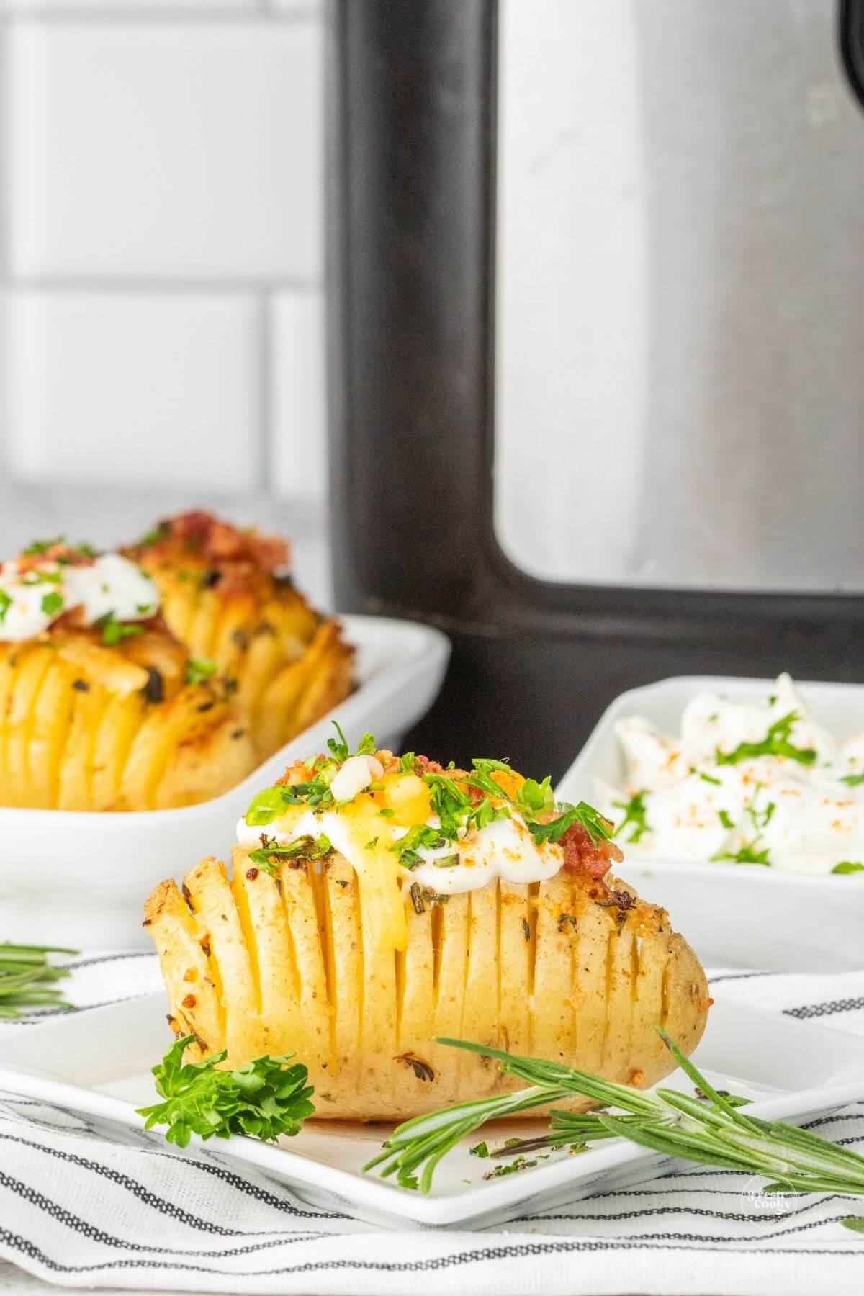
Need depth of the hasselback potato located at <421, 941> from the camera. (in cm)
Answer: 47cm
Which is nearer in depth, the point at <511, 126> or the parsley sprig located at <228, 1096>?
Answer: the parsley sprig located at <228, 1096>
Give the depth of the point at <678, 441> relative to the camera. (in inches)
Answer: 26in
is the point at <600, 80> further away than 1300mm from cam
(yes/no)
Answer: no
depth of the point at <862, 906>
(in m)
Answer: 0.53m
